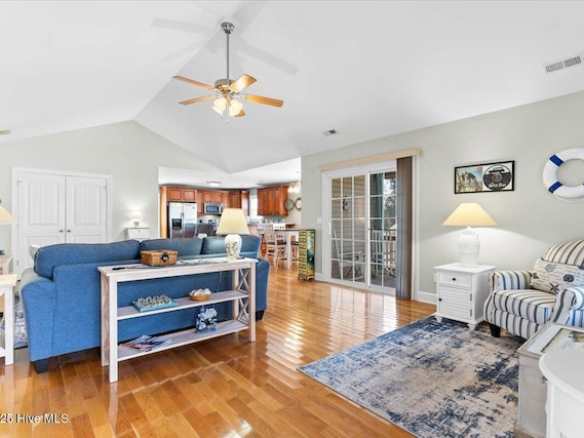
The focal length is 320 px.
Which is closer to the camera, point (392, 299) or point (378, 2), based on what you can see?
point (378, 2)

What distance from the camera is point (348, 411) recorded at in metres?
1.89

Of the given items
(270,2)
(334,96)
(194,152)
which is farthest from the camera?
(194,152)

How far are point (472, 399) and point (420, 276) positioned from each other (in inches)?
99.4

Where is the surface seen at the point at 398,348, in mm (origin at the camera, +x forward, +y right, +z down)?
(2755, 919, 1110)

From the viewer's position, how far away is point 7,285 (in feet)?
8.30

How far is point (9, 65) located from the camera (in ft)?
9.65

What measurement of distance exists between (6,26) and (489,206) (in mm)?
4703

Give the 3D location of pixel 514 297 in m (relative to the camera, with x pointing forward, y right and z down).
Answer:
(2.68, 1.89, 0.67)

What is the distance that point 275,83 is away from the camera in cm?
421

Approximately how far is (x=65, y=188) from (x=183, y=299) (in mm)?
4462

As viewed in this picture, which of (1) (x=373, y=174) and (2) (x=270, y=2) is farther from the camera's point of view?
(1) (x=373, y=174)

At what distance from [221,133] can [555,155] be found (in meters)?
5.05

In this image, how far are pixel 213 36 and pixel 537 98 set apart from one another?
3507 millimetres

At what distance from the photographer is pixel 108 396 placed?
209cm

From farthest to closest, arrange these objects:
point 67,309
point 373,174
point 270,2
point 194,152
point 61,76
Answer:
point 194,152 → point 373,174 → point 61,76 → point 270,2 → point 67,309

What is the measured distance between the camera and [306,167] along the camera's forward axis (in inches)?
240

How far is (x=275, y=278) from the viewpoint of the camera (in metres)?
6.13

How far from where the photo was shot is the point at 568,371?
75 cm

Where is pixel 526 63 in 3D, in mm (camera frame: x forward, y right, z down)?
(2933, 2171, -1446)

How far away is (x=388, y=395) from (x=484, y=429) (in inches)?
21.2

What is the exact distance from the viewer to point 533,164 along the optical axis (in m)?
3.37

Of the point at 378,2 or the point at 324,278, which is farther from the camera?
the point at 324,278
